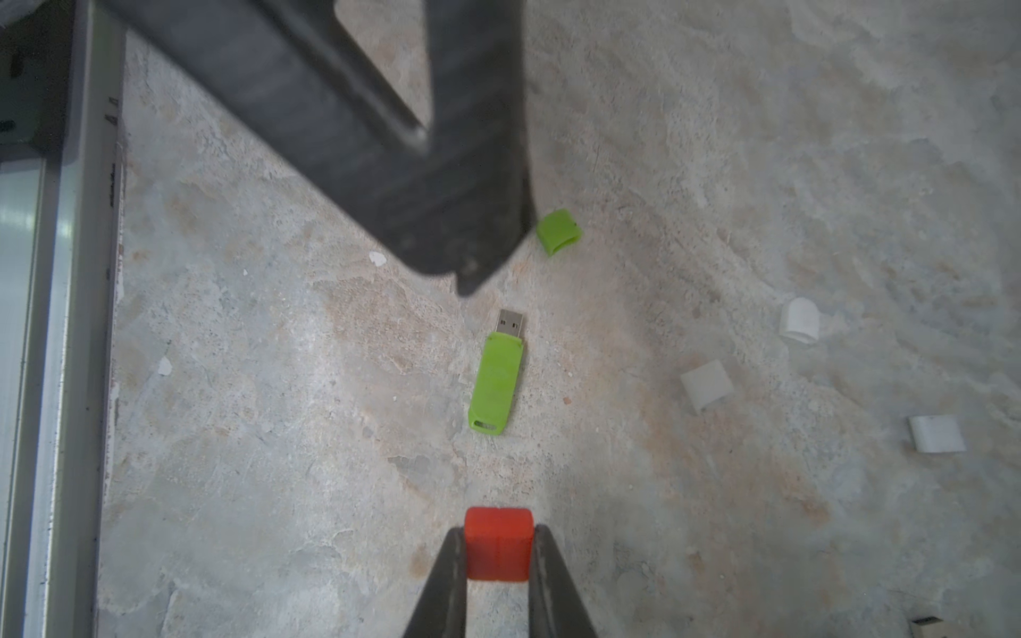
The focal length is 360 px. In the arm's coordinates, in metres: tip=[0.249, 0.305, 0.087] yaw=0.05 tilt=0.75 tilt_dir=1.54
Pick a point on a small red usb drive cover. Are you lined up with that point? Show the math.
Small red usb drive cover: at (498, 543)
Spot straight below the gripper: (498, 541)
Gap right in the picture ≈ -0.001 m
Gap up in the picture ≈ 0.002 m
Picture right, in the arm's axes = (cos(yaw), sin(yaw)) = (cos(0.05), sin(0.05)) = (0.999, 0.050)
Picture up, in the arm's axes = (-sin(yaw), cos(yaw)) = (-0.050, 0.999)
Move = gap right * picture right + gap up * picture up = -0.001 * (0.999, 0.050) + 0.002 * (-0.050, 0.999) = (-0.001, 0.002) m
New position = tip + move = (0.249, 0.305) + (-0.001, 0.002) = (0.248, 0.307) m
Distance to move = sqrt((-0.001)^2 + 0.002^2) = 0.002 m
Lined up (within 0.02 m)? 0.002 < 0.02, so yes
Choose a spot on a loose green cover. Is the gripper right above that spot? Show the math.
Loose green cover: at (557, 232)
Spot straight below the gripper: (498, 541)
Gap right in the picture ≈ 0.035 m
Gap up in the picture ≈ 0.124 m
Picture right, in the arm's axes = (cos(yaw), sin(yaw)) = (cos(0.05), sin(0.05)) = (0.999, 0.050)
Picture up, in the arm's axes = (-sin(yaw), cos(yaw)) = (-0.050, 0.999)
Move = gap right * picture right + gap up * picture up = 0.035 * (0.999, 0.050) + 0.124 * (-0.050, 0.999) = (0.029, 0.126) m
New position = tip + move = (0.249, 0.305) + (0.029, 0.126) = (0.278, 0.431) m
Distance to move = sqrt(0.029^2 + 0.126^2) = 0.129 m
Lined up (within 0.02 m)? 0.129 >= 0.02, so no
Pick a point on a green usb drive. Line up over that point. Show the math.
Green usb drive: at (498, 381)
Spot straight below the gripper: (498, 541)
Gap right in the picture ≈ 0.004 m
Gap up in the picture ≈ 0.050 m
Picture right, in the arm's axes = (cos(yaw), sin(yaw)) = (cos(0.05), sin(0.05)) = (0.999, 0.050)
Picture up, in the arm's axes = (-sin(yaw), cos(yaw)) = (-0.050, 0.999)
Move = gap right * picture right + gap up * picture up = 0.004 * (0.999, 0.050) + 0.050 * (-0.050, 0.999) = (0.001, 0.050) m
New position = tip + move = (0.249, 0.305) + (0.001, 0.050) = (0.250, 0.355) m
Distance to move = sqrt(0.001^2 + 0.050^2) = 0.050 m
Lined up before moving (within 0.02 m)? 0.050 >= 0.02, so no
